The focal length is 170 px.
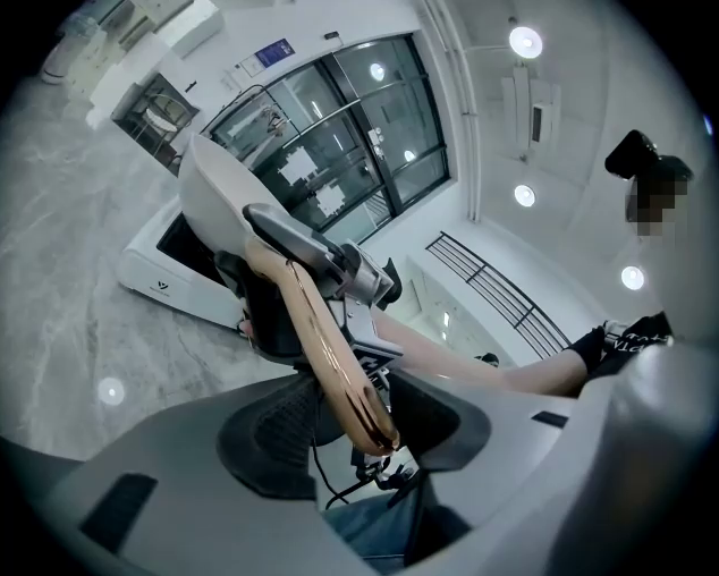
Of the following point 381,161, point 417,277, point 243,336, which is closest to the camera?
point 243,336

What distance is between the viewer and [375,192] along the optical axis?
124.92 inches

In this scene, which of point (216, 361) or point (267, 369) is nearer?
point (216, 361)

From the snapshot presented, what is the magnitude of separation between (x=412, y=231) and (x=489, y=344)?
3.147m

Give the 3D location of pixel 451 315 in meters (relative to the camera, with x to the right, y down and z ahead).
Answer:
(2.511, 0.754, 4.325)

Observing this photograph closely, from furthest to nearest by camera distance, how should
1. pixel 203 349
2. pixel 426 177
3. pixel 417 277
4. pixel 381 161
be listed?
pixel 417 277
pixel 426 177
pixel 381 161
pixel 203 349

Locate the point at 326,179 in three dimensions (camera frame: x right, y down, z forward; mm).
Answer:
(-572, -1890, 2662)

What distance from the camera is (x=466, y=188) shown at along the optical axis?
3.821 m

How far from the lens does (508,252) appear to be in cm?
357.9

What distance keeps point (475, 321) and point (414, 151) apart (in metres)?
3.878

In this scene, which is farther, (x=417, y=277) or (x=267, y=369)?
(x=417, y=277)

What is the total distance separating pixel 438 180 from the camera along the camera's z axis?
373.7cm

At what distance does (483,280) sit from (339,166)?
3.872 m

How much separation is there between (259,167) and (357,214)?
6.704 feet

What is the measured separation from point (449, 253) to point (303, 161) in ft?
12.790

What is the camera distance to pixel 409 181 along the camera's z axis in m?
3.493

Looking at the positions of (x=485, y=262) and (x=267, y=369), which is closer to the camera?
(x=267, y=369)

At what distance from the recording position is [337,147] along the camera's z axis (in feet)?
7.809

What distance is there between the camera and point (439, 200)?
371.0 centimetres

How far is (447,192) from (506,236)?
6.847 feet

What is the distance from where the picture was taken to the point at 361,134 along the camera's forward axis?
7.687 feet

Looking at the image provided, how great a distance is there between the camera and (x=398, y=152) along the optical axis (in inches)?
114.51

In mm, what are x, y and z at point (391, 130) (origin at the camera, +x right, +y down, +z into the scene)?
(631, -2976, 2551)
